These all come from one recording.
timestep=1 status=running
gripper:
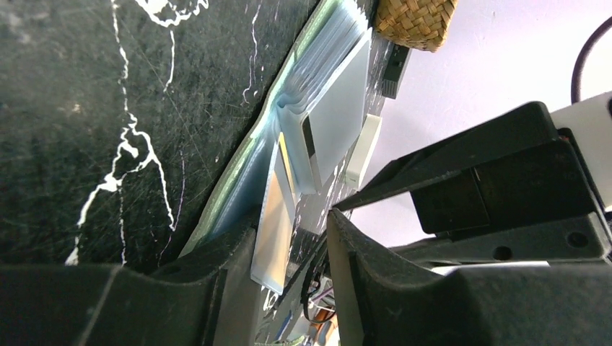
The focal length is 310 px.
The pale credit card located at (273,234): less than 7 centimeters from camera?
No.
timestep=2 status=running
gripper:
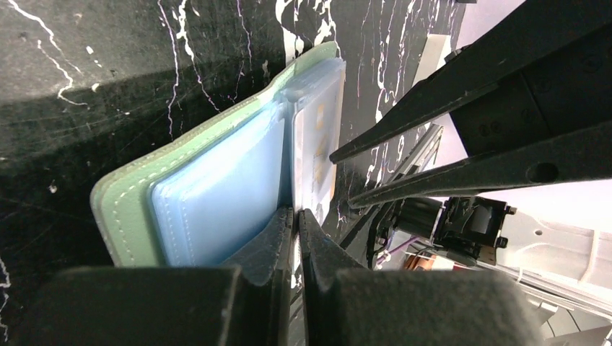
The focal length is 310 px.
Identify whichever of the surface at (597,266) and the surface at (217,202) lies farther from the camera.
surface at (597,266)
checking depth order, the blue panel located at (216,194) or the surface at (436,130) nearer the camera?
blue panel located at (216,194)
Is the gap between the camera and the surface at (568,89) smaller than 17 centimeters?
Yes.
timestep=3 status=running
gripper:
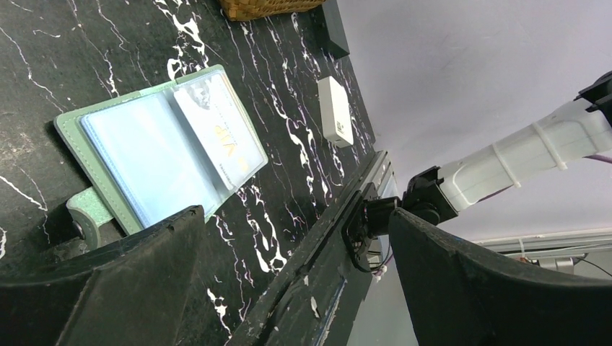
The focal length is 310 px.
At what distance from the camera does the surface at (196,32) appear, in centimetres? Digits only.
28.0
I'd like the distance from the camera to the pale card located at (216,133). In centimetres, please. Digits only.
25.0
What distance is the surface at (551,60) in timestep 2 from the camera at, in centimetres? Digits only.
12.2
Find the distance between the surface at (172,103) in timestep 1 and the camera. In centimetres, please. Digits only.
7.7
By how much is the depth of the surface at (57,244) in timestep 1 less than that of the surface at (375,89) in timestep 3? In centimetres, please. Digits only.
67.1
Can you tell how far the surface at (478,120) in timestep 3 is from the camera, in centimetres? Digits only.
67.7
